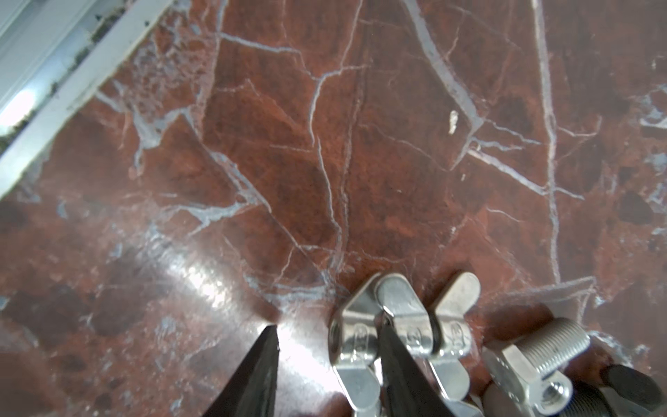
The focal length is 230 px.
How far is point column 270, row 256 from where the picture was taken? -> 98 mm
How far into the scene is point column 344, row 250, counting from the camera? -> 103 mm
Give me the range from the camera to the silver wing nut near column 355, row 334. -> 96 mm
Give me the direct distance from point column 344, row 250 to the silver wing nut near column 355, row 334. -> 32 mm
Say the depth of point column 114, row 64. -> 77 mm
